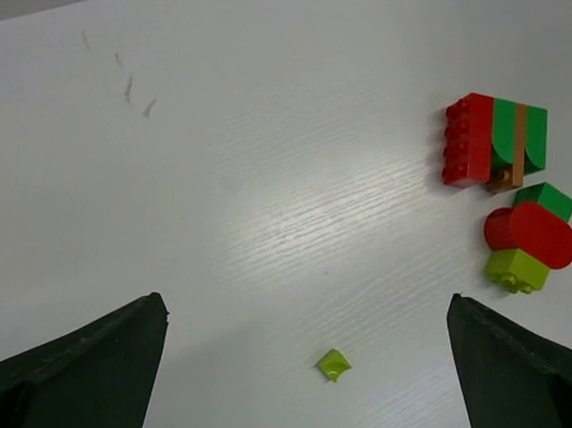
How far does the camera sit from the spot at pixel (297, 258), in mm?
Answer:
340 mm
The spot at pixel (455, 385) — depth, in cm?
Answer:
35.0 cm
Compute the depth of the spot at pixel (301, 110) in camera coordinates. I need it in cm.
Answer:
35.6 cm
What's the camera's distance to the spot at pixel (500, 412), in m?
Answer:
0.100 m
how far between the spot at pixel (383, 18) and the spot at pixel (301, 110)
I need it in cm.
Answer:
10.2 cm
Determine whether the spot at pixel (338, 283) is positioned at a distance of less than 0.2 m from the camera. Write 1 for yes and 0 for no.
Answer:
0
